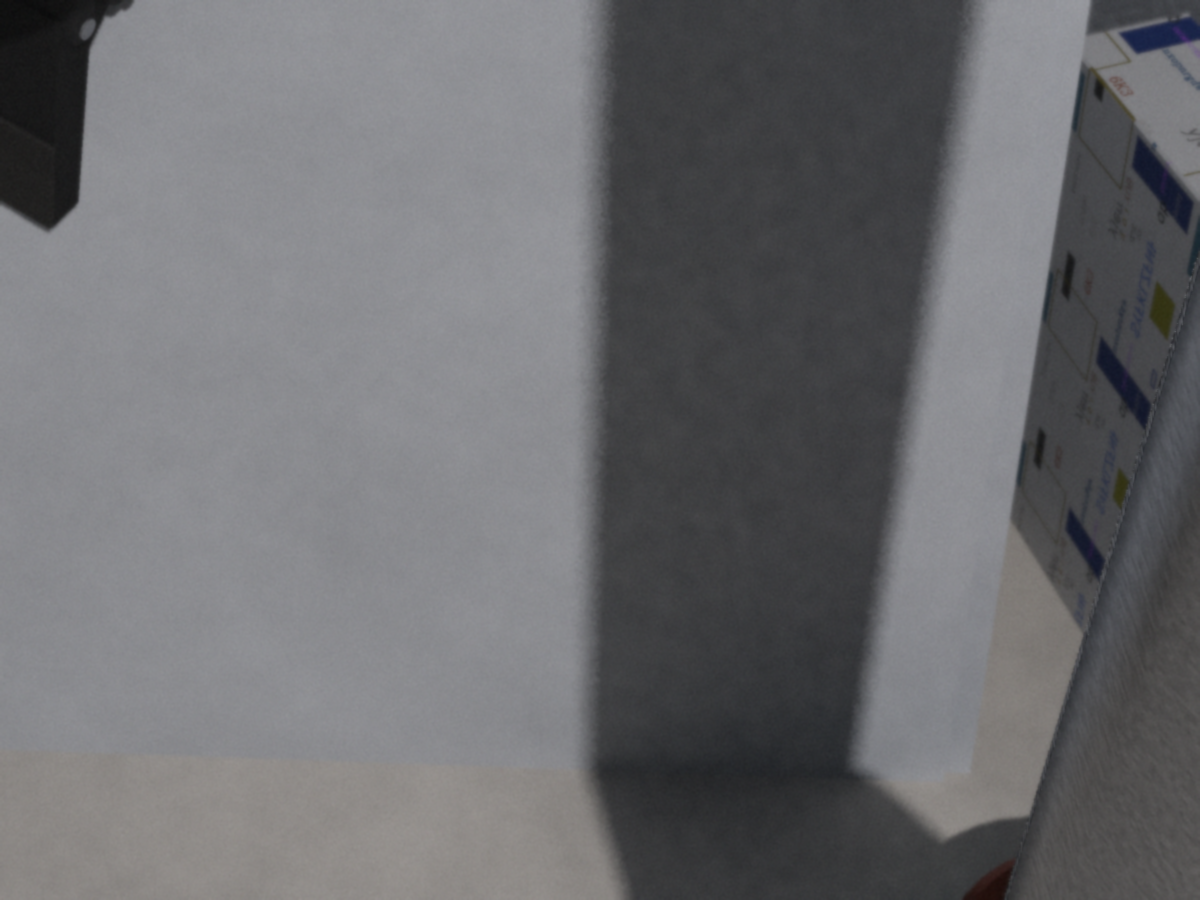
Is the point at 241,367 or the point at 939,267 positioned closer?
the point at 939,267

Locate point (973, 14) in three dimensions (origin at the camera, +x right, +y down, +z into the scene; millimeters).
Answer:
(77, -90, 461)

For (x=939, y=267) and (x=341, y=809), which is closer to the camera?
(x=939, y=267)

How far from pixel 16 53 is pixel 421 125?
0.290ft

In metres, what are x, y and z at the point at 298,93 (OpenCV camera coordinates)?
(-0.065, -0.077, 0.486)

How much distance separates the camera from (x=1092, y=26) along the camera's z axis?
2002mm

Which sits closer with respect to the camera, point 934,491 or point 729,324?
point 729,324

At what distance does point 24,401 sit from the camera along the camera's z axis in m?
0.559

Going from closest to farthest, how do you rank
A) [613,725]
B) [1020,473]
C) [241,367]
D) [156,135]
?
1. [156,135]
2. [241,367]
3. [613,725]
4. [1020,473]

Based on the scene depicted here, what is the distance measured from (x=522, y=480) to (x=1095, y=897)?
30.7 cm

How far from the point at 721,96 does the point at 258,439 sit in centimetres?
15.8

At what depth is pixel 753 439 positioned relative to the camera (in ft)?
1.815

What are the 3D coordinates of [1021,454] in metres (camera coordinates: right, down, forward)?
(0.131, 0.001, 0.698)

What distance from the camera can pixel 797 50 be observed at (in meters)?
0.470

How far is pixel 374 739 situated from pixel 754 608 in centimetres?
12.6

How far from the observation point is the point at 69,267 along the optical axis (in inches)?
20.72

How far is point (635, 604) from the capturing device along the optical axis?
0.601 metres

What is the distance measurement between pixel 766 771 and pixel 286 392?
0.193 metres

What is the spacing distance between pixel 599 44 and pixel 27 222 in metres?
0.143

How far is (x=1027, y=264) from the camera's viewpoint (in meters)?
0.512

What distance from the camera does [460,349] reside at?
1.763 feet

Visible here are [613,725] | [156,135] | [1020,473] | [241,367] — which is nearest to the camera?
[156,135]

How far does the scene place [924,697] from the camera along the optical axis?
24.47 inches
